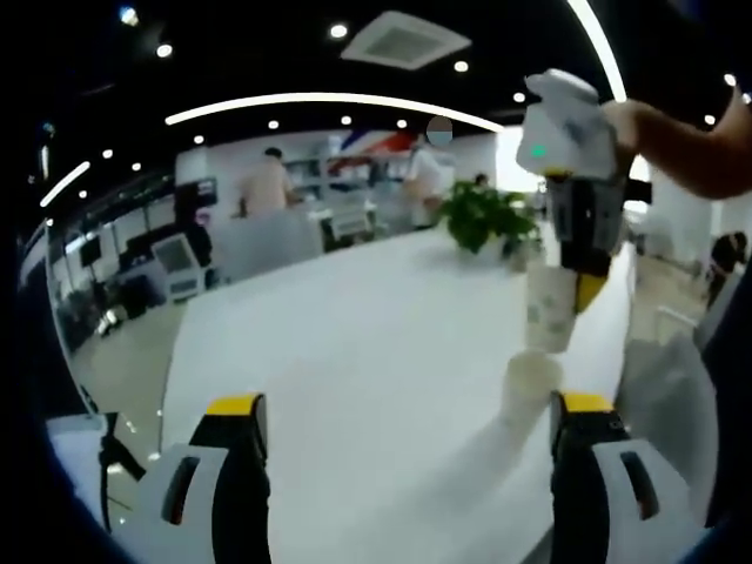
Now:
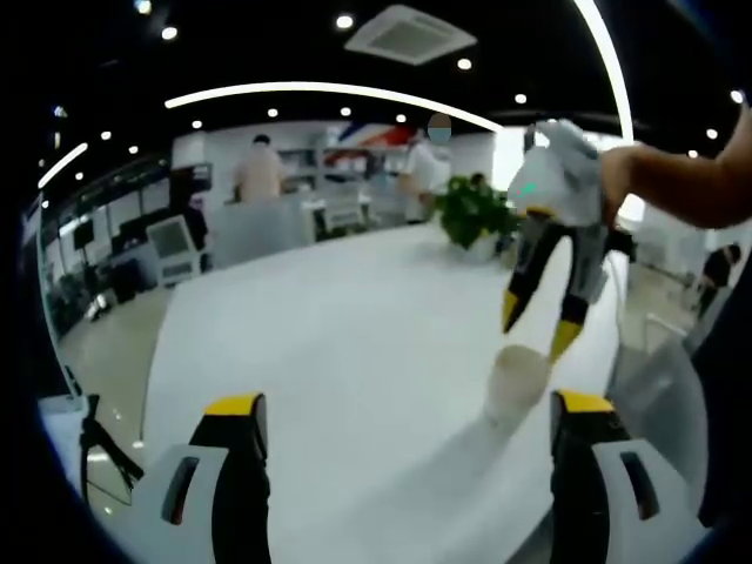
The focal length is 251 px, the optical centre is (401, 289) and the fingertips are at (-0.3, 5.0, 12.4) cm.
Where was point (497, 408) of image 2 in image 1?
[511, 414]
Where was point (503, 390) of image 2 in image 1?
[517, 395]
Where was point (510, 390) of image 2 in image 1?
[524, 395]
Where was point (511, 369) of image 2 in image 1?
[524, 374]
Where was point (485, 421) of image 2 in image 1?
[500, 427]
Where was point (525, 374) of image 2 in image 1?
[539, 377]
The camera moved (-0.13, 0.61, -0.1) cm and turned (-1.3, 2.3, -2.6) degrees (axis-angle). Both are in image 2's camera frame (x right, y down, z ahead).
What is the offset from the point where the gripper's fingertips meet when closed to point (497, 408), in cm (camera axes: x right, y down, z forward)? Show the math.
In image 1: (511, 414)
Lens distortion: too large to triangulate
Estimated depth ~ 26.2 cm
Right of the camera ~ 11.6 cm
Down from the camera ~ 14.4 cm
From the fingertips = (right, down, depth) - fingertips = (11.6, 14.4, 26.2) - (-0.3, 5.0, 12.4) = (11.9, 9.4, 13.8) cm
Between the fingers? no
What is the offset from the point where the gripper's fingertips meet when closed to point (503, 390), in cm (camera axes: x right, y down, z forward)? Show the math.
In image 1: (517, 395)
Lens distortion: too large to triangulate
Estimated depth ~ 24.4 cm
Right of the camera ~ 11.2 cm
Down from the camera ~ 11.2 cm
From the fingertips = (right, down, depth) - fingertips = (11.2, 11.2, 24.4) - (-0.3, 5.0, 12.4) = (11.5, 6.2, 12.0) cm
Between the fingers? no
